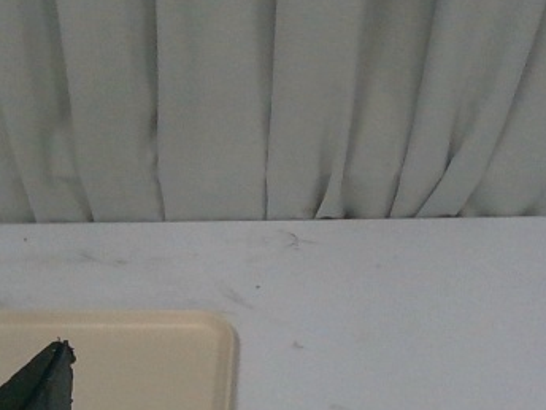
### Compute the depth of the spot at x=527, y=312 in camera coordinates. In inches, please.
Looks like 20.5 inches.

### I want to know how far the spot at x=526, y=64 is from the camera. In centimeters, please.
Estimated at 52.9 centimeters.

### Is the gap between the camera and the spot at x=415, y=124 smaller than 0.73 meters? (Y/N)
Y

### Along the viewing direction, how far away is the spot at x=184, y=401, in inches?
The camera is 17.0 inches from the spot at x=184, y=401.

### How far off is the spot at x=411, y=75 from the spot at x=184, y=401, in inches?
That's roughly 12.7 inches.

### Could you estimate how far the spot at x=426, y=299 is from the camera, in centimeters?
Around 53.4 centimeters.

